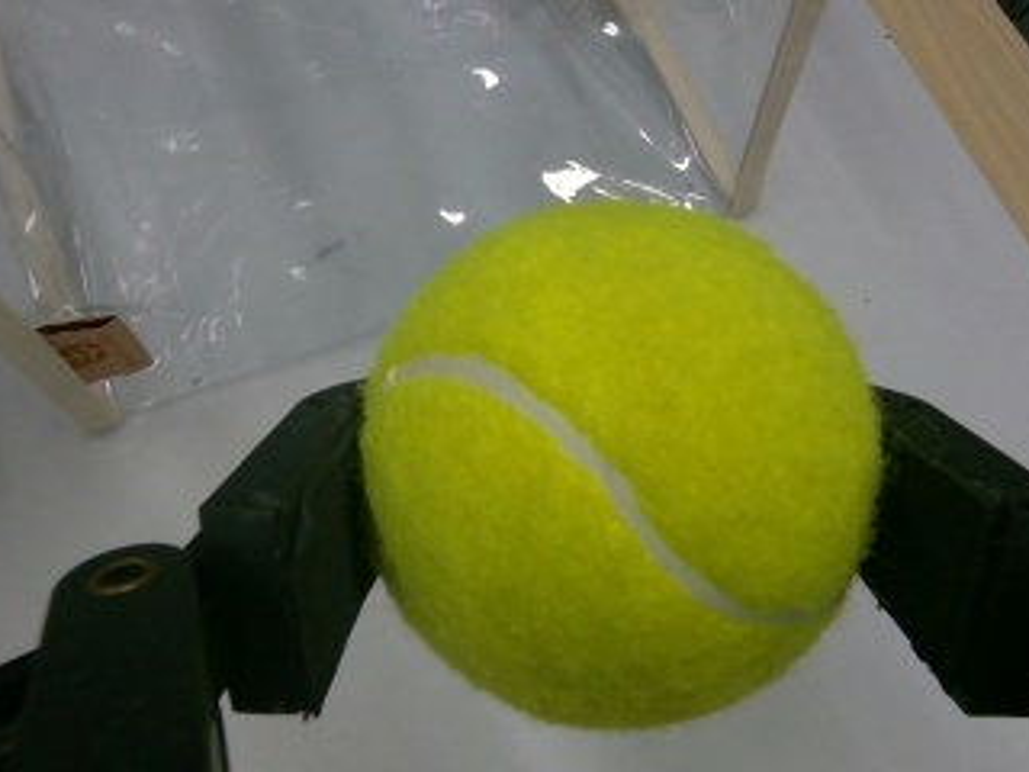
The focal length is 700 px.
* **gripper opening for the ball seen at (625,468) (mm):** 57
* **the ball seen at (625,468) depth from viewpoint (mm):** 64
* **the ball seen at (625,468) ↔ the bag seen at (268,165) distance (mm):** 243
